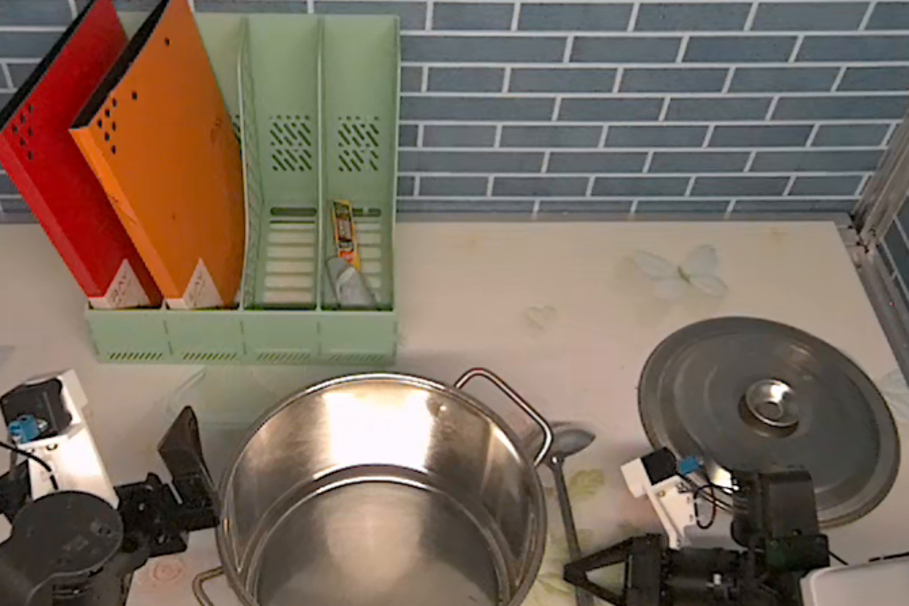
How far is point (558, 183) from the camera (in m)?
1.227
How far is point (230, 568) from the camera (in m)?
0.762
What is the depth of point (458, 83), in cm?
111.2
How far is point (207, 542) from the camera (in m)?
0.781
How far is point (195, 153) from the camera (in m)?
1.070
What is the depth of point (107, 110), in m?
0.891
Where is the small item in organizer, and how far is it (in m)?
(352, 284), 1.147 m
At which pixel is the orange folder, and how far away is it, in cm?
(161, 138), 90.9 cm
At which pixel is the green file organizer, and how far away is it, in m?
(320, 106), 1.125 m
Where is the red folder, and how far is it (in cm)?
(34, 130), 90.6 cm
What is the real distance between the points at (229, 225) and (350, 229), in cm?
15.7
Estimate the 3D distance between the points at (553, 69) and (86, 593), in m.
0.796
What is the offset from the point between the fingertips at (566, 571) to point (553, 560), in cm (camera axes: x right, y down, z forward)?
-0.7, -0.2, 2.9
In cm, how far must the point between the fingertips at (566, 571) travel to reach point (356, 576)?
19.5
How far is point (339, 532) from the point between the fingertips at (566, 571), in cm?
21.4
